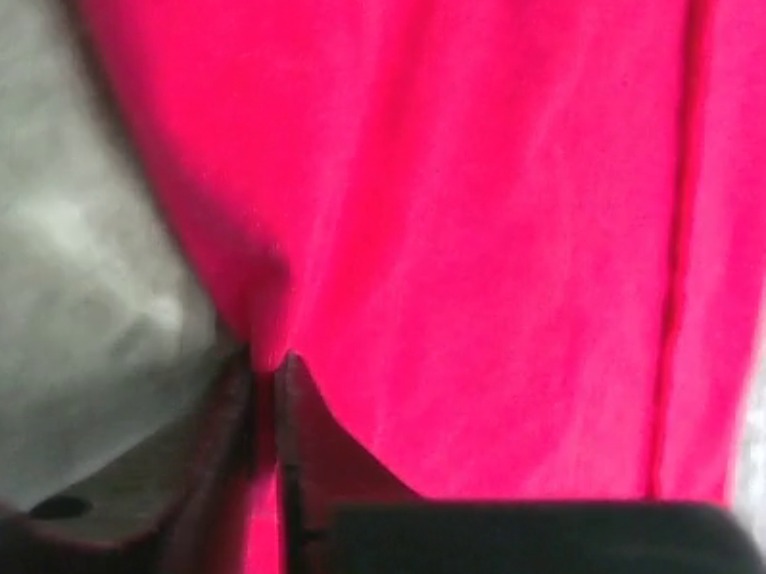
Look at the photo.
Q1. distance left right from fingers to the red cloth near (x=452, y=77)? Answer in cm.
A1. right by 3.9

Q2. Along the approach direction, how far is the red cloth near (x=452, y=77) past the fingertips? Answer in cm. Just the number.
A2. 5.2

